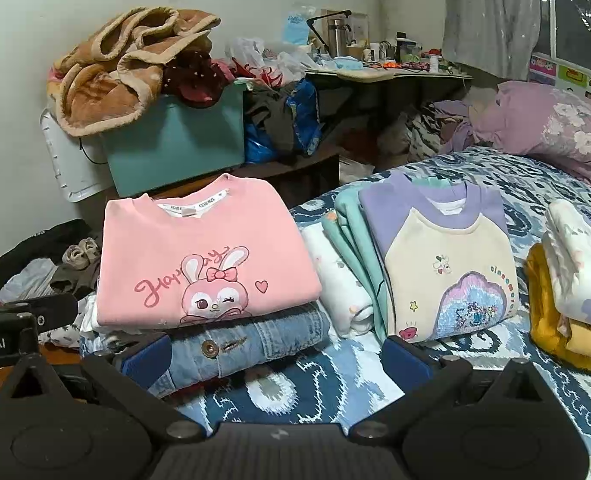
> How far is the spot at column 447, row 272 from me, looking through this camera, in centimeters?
roughly 30.6 centimeters
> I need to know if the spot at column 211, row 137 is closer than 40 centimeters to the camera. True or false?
false
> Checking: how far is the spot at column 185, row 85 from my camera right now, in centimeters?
roughly 69.9 centimeters
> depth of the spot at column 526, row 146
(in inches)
roughly 34.9 inches
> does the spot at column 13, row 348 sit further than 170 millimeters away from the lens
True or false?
false
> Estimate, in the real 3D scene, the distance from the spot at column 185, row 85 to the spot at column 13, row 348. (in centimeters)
roughly 77.3 centimeters
